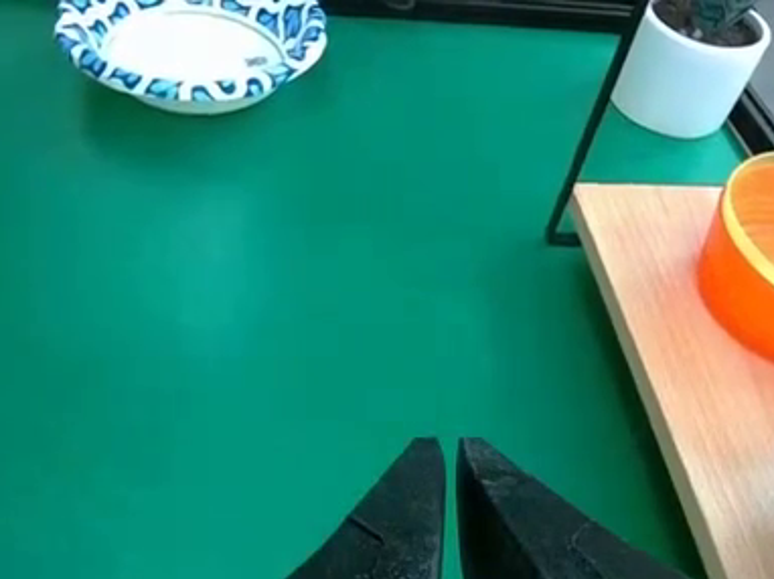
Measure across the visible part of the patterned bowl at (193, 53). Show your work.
True span ≈ 16.0 cm
Edges: (69, 57), (319, 57)
Apparent span = 319 − 69 = 250 px
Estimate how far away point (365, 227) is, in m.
0.414
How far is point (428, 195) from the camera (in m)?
0.439
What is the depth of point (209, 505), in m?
0.298
